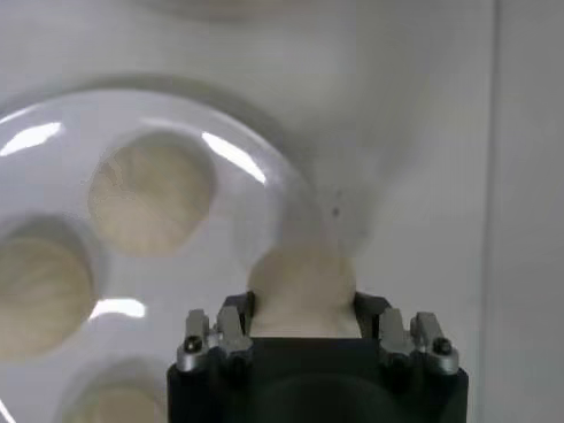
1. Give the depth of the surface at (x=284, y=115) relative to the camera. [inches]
It's 12.5in away.
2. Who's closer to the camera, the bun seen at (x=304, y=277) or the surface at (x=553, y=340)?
The bun seen at (x=304, y=277) is the nearer one.
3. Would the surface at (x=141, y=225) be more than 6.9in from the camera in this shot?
yep
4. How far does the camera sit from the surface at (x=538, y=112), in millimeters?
I'd say 369mm.
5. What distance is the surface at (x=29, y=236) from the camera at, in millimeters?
Around 268mm.
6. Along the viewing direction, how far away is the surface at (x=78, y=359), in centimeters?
Approximately 27.3cm.
